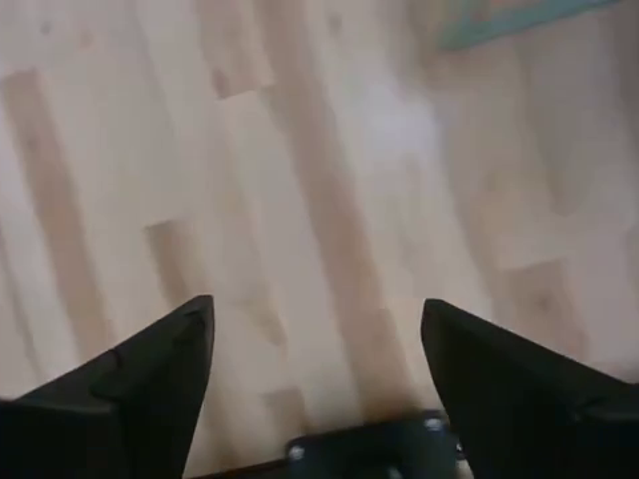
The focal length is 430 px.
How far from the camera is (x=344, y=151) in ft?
1.096

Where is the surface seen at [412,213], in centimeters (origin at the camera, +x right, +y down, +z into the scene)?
(6.9, -2.0, 33.6)

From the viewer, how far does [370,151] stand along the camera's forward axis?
1.096ft

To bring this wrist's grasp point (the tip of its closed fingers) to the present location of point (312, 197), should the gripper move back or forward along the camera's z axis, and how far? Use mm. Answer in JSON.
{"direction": "forward", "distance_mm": 226}

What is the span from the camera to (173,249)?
13.33 inches

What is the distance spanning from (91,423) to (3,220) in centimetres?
37.9

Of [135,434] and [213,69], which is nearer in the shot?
[135,434]

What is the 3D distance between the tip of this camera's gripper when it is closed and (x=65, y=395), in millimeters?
64

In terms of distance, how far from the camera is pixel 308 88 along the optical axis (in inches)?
13.08

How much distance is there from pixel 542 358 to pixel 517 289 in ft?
0.933

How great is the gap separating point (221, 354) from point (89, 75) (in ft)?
0.822

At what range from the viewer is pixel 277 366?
342 millimetres

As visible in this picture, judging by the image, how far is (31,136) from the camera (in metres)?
0.335

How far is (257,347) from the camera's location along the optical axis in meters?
0.341

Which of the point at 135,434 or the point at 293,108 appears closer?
the point at 135,434

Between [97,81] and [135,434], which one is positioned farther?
[97,81]

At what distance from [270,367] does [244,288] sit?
0.221 feet

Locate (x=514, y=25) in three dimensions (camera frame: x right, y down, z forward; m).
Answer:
(0.141, -0.156, 0.328)

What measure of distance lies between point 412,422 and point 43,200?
344 mm

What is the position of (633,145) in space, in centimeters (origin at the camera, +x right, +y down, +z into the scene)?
(22.5, -6.8, 33.2)

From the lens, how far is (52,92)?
33.3 centimetres

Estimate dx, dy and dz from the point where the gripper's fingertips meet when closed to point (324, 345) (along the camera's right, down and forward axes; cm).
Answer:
(0.3, 6.4, 23.1)

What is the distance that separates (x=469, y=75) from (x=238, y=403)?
1.015 feet

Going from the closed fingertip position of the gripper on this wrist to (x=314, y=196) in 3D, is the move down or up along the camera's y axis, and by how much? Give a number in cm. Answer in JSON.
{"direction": "up", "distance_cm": 5.2}

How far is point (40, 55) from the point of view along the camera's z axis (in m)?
0.332
